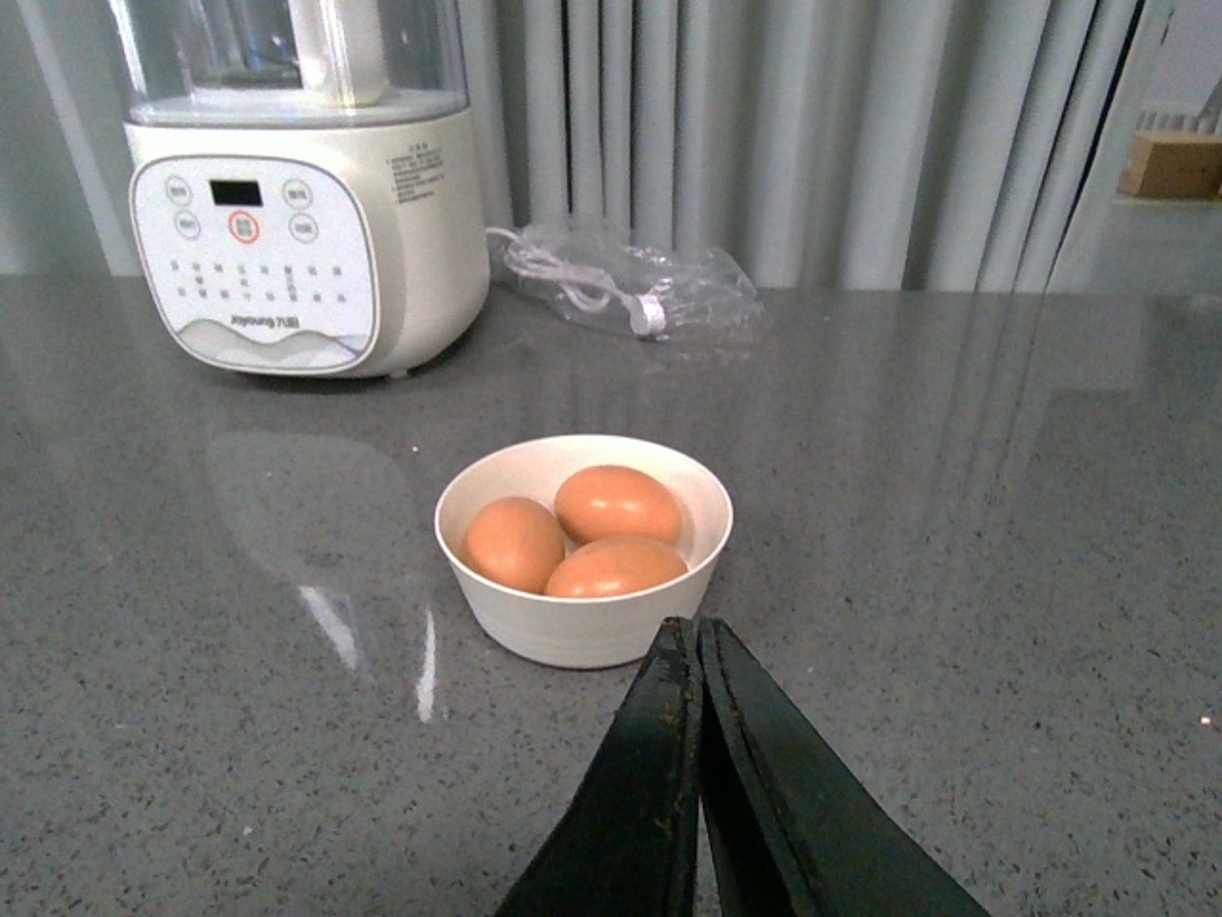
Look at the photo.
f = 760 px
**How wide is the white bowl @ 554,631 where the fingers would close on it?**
109mm

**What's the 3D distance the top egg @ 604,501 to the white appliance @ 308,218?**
256mm

